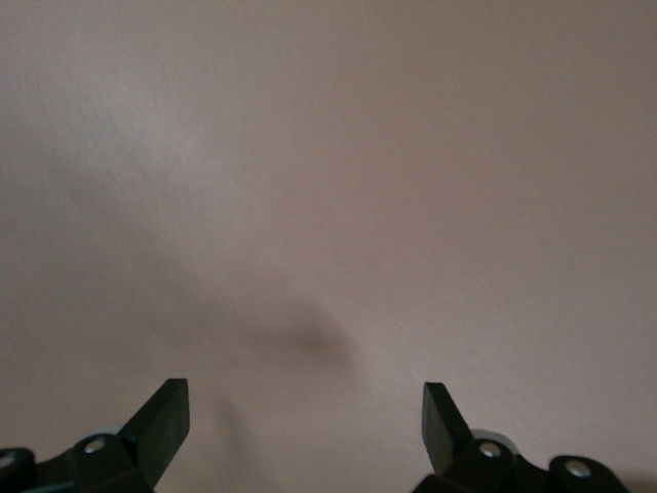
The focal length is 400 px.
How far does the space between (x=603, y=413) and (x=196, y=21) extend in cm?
30.5

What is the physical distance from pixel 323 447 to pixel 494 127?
0.20 m

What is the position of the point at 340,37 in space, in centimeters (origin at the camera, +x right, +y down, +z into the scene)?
(0.5, -11.8, 21.9)

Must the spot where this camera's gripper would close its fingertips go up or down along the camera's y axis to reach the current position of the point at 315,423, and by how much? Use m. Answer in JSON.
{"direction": "down", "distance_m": 0.022}

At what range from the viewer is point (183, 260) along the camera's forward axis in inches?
7.55

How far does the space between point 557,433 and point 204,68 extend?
269 mm

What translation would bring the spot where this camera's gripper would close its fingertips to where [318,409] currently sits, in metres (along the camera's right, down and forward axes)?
(0.004, 0.015, 0.029)

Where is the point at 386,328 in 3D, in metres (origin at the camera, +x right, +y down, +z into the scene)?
(0.028, 0.039, 0.204)

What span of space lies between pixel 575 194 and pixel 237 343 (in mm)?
207

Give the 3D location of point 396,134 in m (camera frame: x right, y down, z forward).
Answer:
(0.036, -0.064, 0.217)

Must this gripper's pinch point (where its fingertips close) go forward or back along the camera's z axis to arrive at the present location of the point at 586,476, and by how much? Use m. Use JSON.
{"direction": "back", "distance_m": 0.072}

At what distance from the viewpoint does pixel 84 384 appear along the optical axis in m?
0.18

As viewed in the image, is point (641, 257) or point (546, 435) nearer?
point (546, 435)

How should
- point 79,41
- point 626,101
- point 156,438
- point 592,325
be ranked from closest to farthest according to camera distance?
point 156,438
point 79,41
point 592,325
point 626,101

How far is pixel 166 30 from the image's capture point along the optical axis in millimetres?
204

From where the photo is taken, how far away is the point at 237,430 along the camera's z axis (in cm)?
18.7

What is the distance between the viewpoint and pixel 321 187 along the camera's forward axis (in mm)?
207

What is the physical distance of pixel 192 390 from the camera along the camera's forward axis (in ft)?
0.61

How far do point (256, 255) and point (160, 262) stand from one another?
0.04 m

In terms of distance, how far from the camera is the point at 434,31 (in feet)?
0.75

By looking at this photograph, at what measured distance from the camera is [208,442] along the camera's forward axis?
7.25 inches

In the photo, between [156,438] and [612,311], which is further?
[612,311]

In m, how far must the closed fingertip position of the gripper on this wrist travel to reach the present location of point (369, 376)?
0.05

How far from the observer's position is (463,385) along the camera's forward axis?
20.6cm

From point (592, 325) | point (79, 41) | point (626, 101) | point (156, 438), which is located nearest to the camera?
point (156, 438)

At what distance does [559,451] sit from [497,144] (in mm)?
171

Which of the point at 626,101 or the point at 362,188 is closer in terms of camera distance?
the point at 362,188
